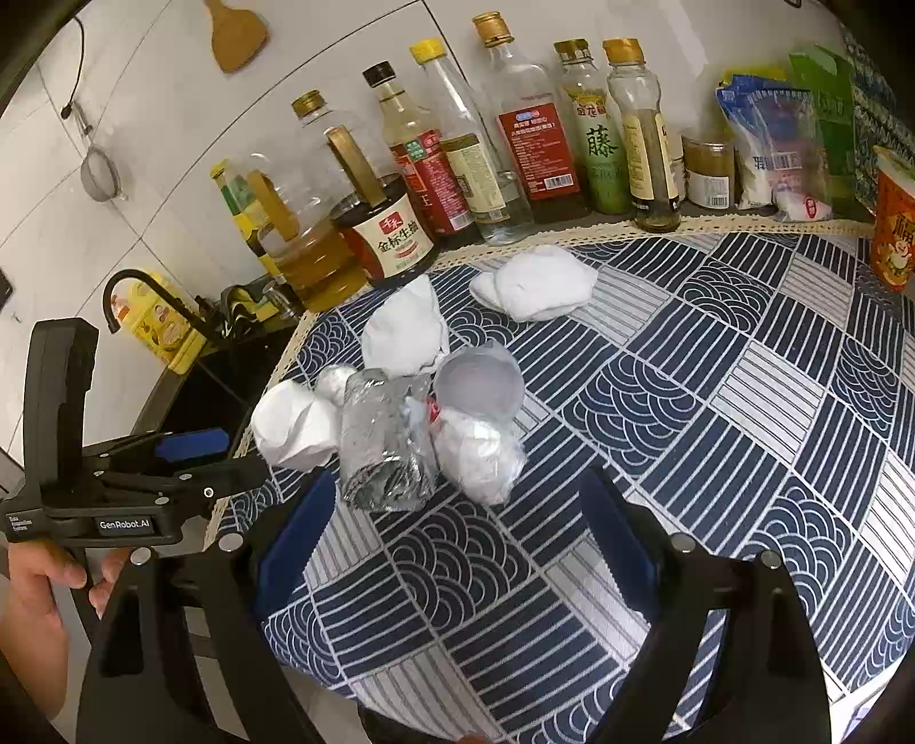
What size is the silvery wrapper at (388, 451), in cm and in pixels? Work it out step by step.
True size ≈ 7.8 cm
Edges: (388, 378), (388, 510)
Size in the image = 510 − 378 = 132 px
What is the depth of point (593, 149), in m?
0.29
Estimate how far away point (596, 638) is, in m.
0.14
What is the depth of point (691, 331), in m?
0.22
